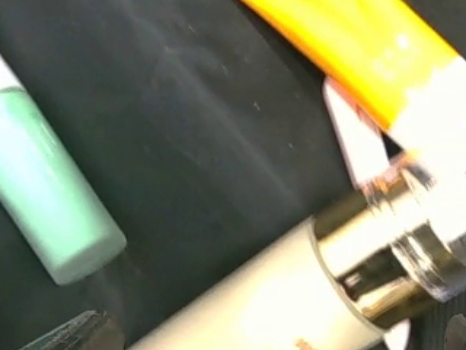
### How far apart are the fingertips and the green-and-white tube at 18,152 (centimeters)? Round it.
I estimate 13 cm.

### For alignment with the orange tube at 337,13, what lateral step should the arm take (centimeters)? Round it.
2 cm right, roughly.

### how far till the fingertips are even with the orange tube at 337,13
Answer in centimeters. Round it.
Something like 11 cm.

